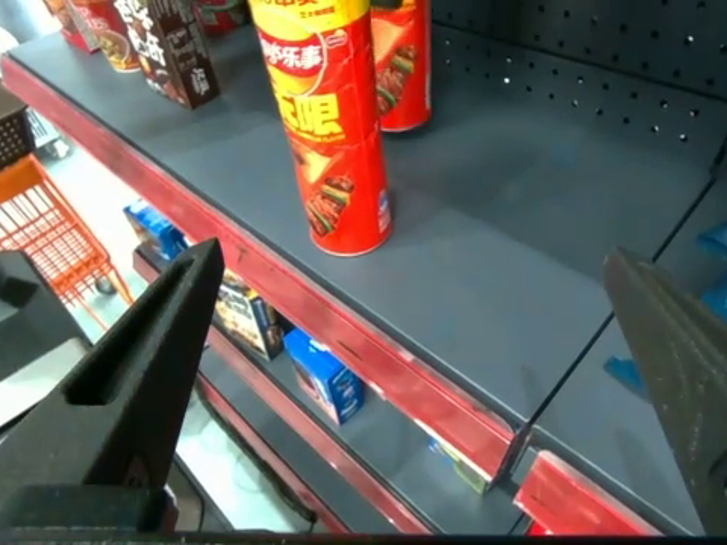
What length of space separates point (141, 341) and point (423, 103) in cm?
40.2

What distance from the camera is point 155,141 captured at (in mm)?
530

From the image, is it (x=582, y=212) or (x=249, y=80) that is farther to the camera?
(x=249, y=80)

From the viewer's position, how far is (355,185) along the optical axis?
333 millimetres

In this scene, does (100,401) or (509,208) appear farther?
(509,208)

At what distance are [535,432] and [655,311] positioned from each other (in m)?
0.208

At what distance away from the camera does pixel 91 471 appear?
0.220 ft

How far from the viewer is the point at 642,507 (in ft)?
0.816

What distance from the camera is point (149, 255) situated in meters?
0.998

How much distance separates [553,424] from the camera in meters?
0.280

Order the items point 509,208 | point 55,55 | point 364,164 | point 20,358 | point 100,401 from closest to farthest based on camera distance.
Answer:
point 100,401 → point 364,164 → point 509,208 → point 20,358 → point 55,55

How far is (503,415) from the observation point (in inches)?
11.49

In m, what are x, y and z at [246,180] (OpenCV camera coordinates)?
(-0.108, -0.085, 0.463)

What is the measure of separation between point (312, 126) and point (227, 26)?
49.5 centimetres

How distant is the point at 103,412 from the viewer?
0.075m

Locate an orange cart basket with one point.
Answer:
[43,227]

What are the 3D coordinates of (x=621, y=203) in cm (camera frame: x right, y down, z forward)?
(20.6, -5.5, 38.8)

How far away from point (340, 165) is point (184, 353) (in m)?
0.238
